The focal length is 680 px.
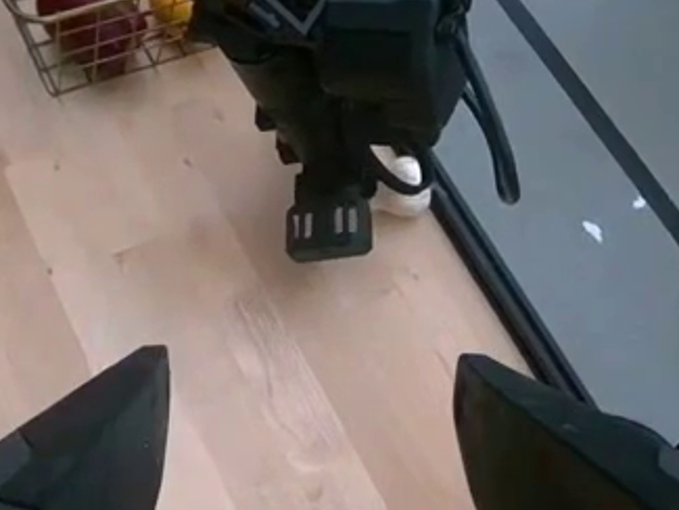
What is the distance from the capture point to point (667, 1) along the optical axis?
216.8 cm

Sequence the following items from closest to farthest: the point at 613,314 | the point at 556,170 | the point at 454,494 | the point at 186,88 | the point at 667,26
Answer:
1. the point at 454,494
2. the point at 186,88
3. the point at 613,314
4. the point at 556,170
5. the point at 667,26

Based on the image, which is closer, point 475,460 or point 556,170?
point 475,460

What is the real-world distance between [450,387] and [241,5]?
1.054 ft

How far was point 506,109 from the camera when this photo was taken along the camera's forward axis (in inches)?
71.48

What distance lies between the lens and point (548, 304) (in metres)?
1.606

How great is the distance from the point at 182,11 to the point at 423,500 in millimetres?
420

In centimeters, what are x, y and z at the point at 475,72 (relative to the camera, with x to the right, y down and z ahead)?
(7.4, -10.2, 39.0)

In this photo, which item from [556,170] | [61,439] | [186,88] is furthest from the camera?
[556,170]

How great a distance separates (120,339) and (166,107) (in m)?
0.201

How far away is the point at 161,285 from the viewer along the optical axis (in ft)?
1.600

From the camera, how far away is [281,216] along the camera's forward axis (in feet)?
1.769

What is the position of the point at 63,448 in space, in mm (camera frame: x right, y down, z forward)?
(-28, 20, 66)

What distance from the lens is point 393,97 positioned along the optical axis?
1.188ft

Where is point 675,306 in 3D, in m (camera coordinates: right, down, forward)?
(0.793, 0.123, 1.711)

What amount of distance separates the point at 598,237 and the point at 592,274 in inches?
4.29

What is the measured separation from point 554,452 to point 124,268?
444mm

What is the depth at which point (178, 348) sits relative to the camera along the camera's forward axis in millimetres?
474

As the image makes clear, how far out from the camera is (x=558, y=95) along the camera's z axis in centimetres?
188.8

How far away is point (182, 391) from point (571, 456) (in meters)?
0.416

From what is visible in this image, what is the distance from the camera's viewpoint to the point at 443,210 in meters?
0.569

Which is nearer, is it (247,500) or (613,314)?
(247,500)

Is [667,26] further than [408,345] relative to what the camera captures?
Yes
